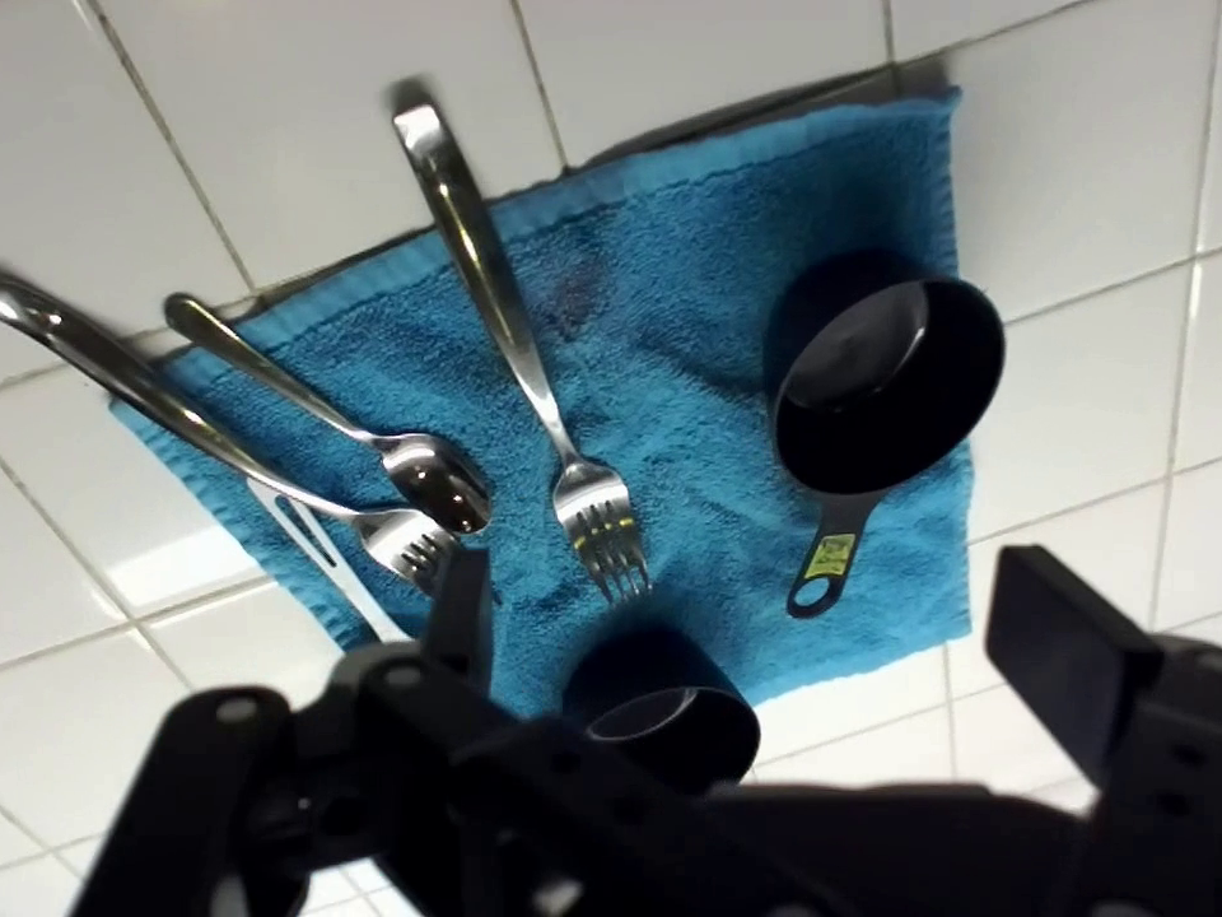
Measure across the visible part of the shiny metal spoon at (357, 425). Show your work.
True size: about 13.4 cm
Opposite edges: (169, 299), (489, 513)
Size in pixels = sqrt((489 - 169)^2 + (513 - 299)^2) = 385 px
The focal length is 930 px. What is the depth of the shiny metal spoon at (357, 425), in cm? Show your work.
Depth = focal length * true size / size in pixels = 930 * 13.4 / 385 = 32.4 cm
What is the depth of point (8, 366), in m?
0.31
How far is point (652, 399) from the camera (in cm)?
34.6
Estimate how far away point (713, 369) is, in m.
0.35
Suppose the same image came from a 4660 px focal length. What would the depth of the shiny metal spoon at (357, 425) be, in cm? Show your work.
Depth = focal length * true size / size in pixels = 4660 * 13.4 / 385 = 162.2 cm
